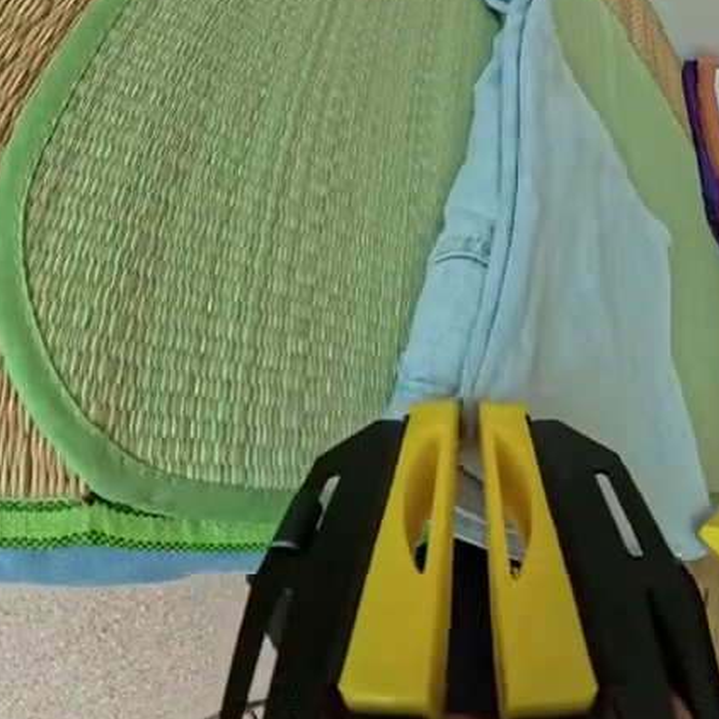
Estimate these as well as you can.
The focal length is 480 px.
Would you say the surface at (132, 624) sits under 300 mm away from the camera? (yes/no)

No.

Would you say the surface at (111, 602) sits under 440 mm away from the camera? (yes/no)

No.

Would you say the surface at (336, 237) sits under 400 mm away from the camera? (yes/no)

Yes.

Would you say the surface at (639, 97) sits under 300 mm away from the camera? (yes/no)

No.

